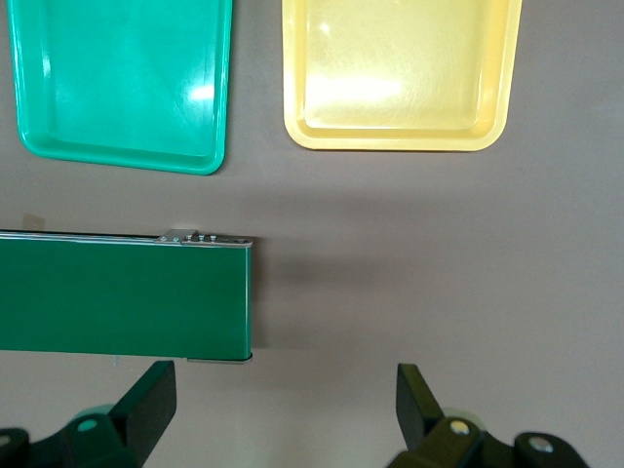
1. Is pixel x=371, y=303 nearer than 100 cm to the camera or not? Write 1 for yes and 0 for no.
1
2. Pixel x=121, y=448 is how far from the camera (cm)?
9.4 cm
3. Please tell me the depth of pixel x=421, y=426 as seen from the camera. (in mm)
115 mm
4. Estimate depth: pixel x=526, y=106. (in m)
0.467 m
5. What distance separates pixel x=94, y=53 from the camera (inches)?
18.0 in
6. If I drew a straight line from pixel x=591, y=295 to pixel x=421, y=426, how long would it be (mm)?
546 mm
